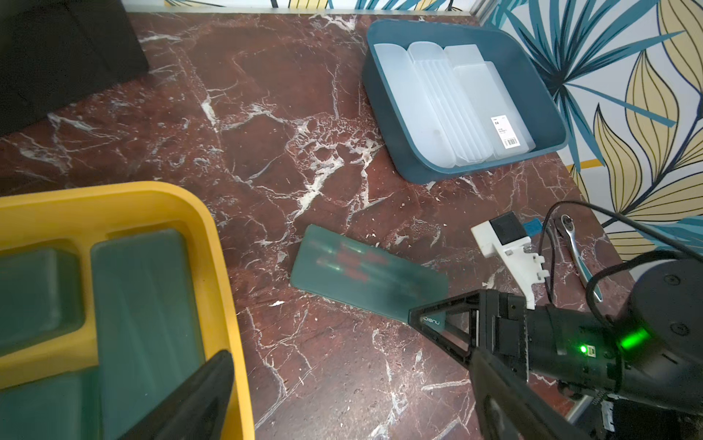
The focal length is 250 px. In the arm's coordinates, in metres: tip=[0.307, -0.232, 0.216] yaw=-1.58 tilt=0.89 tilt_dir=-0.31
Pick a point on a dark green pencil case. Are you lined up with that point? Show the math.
Dark green pencil case: at (365, 274)
Where the gripper would land if it went straight down: (289, 334)
Error right in the picture ≈ 0.082 m
Error up in the picture ≈ 0.063 m
Picture right, in the arm's axes = (cos(yaw), sin(yaw)) = (cos(-1.58), sin(-1.58)) = (-0.009, -1.000)
Picture up, in the arm's axes = (-sin(yaw), cos(yaw)) = (1.000, -0.009)
Move = error right * picture right + error up * picture up = 0.082 * (-0.009, -1.000) + 0.063 * (1.000, -0.009) = (0.062, -0.083) m
Target = tip + move = (0.307, -0.232) + (0.062, -0.083) = (0.369, -0.315) m
Distance to move = sqrt(0.062^2 + (-0.083)^2) = 0.104 m
Lined up (within 0.02 m)? 0.104 >= 0.02, so no
